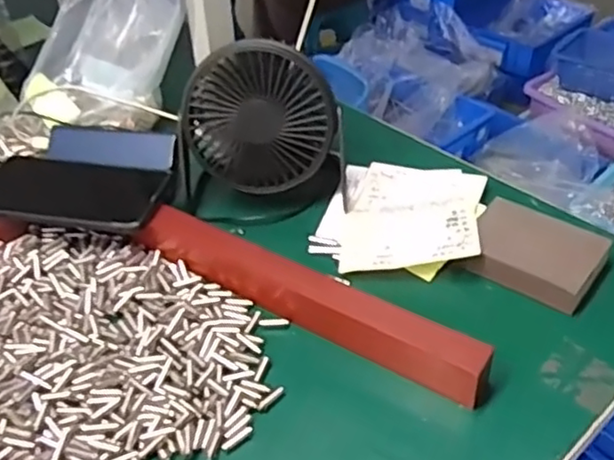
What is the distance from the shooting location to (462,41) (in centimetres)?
208.9

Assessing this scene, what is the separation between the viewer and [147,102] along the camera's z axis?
2.198 feet

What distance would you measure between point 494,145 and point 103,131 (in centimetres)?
110.2

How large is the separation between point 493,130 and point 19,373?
4.431 feet

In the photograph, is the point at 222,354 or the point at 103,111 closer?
the point at 222,354

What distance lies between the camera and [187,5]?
1.939 ft

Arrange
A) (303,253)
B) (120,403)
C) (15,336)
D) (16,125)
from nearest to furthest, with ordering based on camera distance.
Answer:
(120,403)
(15,336)
(303,253)
(16,125)

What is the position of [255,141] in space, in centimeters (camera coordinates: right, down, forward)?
(-4.4, -7.6, 56.3)

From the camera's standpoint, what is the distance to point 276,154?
56.0 centimetres

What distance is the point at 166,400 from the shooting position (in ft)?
1.413

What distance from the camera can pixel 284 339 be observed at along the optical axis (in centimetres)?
47.0

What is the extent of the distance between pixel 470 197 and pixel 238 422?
0.274 metres

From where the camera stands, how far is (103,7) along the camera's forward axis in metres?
0.656

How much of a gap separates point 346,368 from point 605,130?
4.320 feet

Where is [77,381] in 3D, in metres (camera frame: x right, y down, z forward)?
(-0.152, 0.101, 0.439)

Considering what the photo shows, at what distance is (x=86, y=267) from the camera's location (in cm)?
53.0

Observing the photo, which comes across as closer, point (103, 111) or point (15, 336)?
point (15, 336)

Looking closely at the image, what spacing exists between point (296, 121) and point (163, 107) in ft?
0.689

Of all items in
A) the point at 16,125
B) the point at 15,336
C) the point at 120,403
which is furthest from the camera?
the point at 16,125

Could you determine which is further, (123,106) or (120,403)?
(123,106)

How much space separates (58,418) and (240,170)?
0.803ft

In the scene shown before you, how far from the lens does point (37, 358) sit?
451mm

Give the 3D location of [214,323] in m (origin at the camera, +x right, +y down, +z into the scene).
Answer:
(-0.067, 0.068, 0.474)
